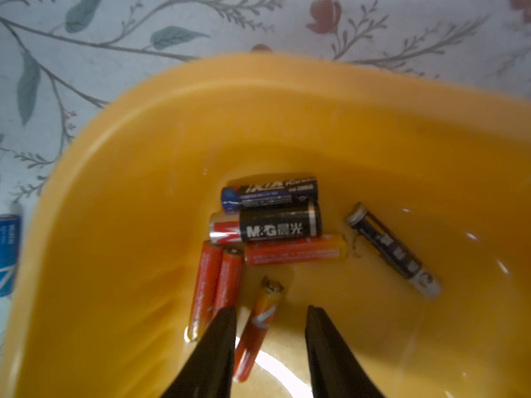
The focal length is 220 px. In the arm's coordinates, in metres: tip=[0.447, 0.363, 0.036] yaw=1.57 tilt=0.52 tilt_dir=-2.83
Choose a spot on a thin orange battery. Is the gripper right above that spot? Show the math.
Thin orange battery: at (258, 327)
Where the gripper would land: (273, 316)
Gap right in the image ≈ -0.007 m
Gap up in the image ≈ -0.005 m
Image right, in the arm's axes = (cos(yaw), sin(yaw)) = (cos(1.57), sin(1.57)) = (0.001, 1.000)
Image up, in the arm's axes = (-sin(yaw), cos(yaw)) = (-1.000, 0.001)
Move = gap right * image right + gap up * image up = -0.007 * (0.001, 1.000) + (-0.005) * (-1.000, 0.001) = (0.005, -0.007) m
New position = tip + move = (0.447, 0.363) + (0.005, -0.007) = (0.452, 0.356) m
Length of the move = sqrt(0.005^2 + (-0.007)^2) = 0.009 m
Lined up (within 0.02 m)? 0.009 < 0.02, so yes
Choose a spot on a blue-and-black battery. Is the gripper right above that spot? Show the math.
Blue-and-black battery: at (268, 193)
Where the gripper would land: (273, 316)
Gap right in the image ≈ -0.002 m
Gap up in the image ≈ 0.051 m
Image right, in the arm's axes = (cos(yaw), sin(yaw)) = (cos(1.57), sin(1.57)) = (0.001, 1.000)
Image up, in the arm's axes = (-sin(yaw), cos(yaw)) = (-1.000, 0.001)
Move = gap right * image right + gap up * image up = -0.002 * (0.001, 1.000) + 0.051 * (-1.000, 0.001) = (-0.051, -0.002) m
New position = tip + move = (0.447, 0.363) + (-0.051, -0.002) = (0.396, 0.361) m
Length of the move = sqrt((-0.051)^2 + (-0.002)^2) = 0.051 m
Lined up (within 0.02 m)? 0.051 >= 0.02, so no
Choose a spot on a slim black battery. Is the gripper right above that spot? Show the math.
Slim black battery: at (396, 249)
Where the gripper would land: (273, 316)
Gap right in the image ≈ 0.050 m
Gap up in the image ≈ 0.030 m
Image right, in the arm's axes = (cos(yaw), sin(yaw)) = (cos(1.57), sin(1.57)) = (0.001, 1.000)
Image up, in the arm's axes = (-sin(yaw), cos(yaw)) = (-1.000, 0.001)
Move = gap right * image right + gap up * image up = 0.050 * (0.001, 1.000) + 0.030 * (-1.000, 0.001) = (-0.030, 0.050) m
New position = tip + move = (0.447, 0.363) + (-0.030, 0.050) = (0.417, 0.413) m
Length of the move = sqrt((-0.030)^2 + 0.050^2) = 0.058 m
Lined up (within 0.02 m)? 0.058 >= 0.02, so no
